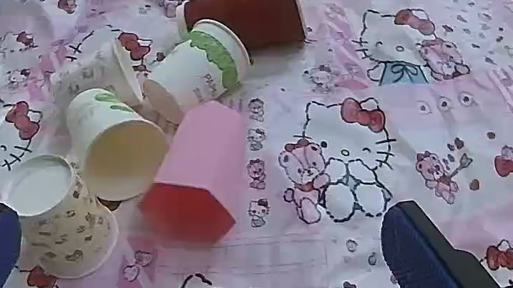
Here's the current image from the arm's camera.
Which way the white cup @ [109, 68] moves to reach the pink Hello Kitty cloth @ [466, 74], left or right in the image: right.
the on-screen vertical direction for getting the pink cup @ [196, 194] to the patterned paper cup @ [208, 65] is up
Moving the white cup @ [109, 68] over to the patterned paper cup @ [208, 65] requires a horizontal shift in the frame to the right.
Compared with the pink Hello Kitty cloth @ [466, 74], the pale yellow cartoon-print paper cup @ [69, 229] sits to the left in the photo.
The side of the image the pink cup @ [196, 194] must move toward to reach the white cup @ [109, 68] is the left.
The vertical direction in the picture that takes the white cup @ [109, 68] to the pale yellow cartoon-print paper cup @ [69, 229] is down.
